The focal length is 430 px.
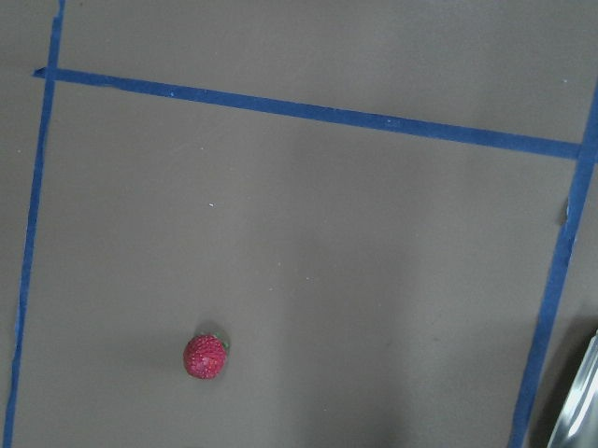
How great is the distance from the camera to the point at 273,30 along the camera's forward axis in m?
0.308

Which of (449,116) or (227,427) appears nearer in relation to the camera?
(449,116)

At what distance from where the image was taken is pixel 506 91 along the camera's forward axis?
0.275 meters

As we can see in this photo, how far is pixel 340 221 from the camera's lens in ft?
1.001

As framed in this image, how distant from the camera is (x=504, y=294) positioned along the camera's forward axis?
0.283 m

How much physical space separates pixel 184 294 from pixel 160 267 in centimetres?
2.9

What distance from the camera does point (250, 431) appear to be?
1.083 feet

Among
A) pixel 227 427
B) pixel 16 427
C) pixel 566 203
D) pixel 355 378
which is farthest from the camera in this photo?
pixel 16 427

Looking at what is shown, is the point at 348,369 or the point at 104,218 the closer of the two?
the point at 348,369

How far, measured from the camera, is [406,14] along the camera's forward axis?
0.286m

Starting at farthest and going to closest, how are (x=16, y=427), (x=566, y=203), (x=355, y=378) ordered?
(x=16, y=427) → (x=355, y=378) → (x=566, y=203)

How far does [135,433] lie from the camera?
1.158ft

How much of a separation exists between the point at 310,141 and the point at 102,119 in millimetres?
170

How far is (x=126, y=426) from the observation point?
354 mm

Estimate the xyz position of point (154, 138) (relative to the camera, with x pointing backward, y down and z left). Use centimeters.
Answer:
(-33.4, -6.5, 11.2)

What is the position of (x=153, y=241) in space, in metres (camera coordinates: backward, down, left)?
(-0.339, 0.015, 0.115)

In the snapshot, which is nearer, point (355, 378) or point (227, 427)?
point (355, 378)

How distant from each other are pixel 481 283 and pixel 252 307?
0.162 m

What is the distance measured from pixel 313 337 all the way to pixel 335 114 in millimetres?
161

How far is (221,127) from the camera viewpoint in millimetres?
321

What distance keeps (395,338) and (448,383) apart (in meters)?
0.046

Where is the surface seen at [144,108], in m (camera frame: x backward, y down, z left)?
(-0.334, -0.088, 0.121)

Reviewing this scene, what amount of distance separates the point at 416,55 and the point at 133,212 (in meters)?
0.239
